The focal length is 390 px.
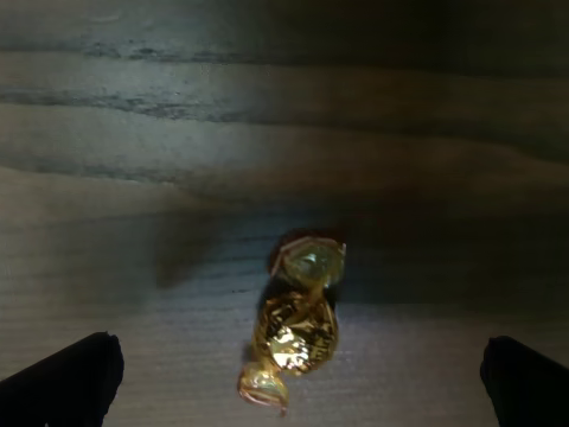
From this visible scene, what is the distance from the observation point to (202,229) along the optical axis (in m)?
0.106

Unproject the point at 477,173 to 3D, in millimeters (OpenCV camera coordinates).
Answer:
(49, -10, 96)

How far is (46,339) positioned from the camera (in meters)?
0.122

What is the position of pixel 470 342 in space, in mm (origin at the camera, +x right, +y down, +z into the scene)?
(56, 39, 114)

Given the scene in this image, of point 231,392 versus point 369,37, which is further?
point 231,392

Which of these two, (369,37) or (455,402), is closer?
(369,37)

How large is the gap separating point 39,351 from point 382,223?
0.112m

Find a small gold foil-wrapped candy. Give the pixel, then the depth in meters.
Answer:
(298,326), 0.101 meters

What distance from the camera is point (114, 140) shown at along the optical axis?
3.88 inches

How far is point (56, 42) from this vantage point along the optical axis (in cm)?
9.1

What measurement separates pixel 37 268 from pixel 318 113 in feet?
0.295

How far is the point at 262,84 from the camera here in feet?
0.301

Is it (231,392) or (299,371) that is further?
(231,392)

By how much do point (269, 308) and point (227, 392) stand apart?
3.9cm

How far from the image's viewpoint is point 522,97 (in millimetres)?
89

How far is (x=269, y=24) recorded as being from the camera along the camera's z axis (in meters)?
0.087

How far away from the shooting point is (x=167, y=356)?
12.2cm
